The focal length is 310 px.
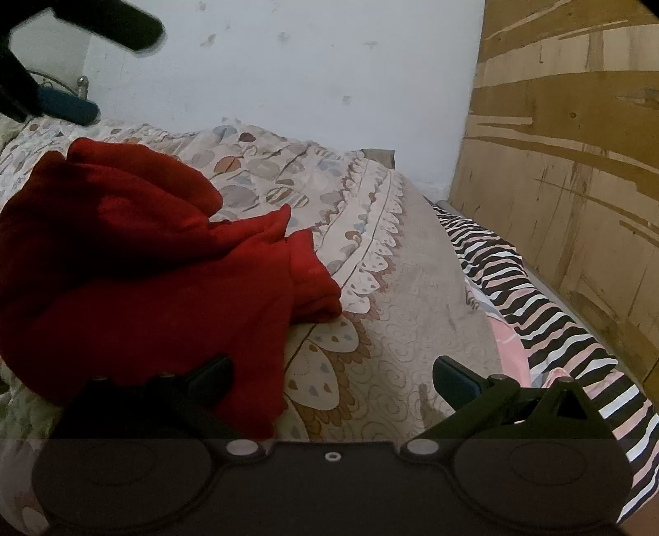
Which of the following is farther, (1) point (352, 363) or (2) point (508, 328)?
(2) point (508, 328)

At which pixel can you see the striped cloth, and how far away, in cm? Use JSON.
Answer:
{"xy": [536, 297], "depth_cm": 40.3}

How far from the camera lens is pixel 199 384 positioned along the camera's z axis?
98mm

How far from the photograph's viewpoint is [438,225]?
1.934 feet

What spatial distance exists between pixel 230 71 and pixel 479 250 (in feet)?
4.847

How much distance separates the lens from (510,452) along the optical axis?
48 mm

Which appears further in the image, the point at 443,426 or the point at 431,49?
the point at 431,49

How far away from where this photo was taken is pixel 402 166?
145.0 cm

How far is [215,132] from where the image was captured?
2.196 feet

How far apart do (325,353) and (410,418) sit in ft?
0.224

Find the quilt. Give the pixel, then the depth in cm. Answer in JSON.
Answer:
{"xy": [371, 289], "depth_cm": 29.5}

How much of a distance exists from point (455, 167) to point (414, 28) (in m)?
0.788

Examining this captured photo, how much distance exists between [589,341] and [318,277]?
341 mm

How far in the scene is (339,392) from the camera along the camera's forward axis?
170 millimetres

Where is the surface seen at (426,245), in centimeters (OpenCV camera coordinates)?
(14.9, -6.2, 47.6)

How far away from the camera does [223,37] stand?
45.26 inches

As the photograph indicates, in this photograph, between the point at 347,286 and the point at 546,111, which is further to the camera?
the point at 546,111

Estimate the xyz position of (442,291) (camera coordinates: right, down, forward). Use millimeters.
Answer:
(127, 8, 344)

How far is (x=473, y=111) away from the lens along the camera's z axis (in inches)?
47.76
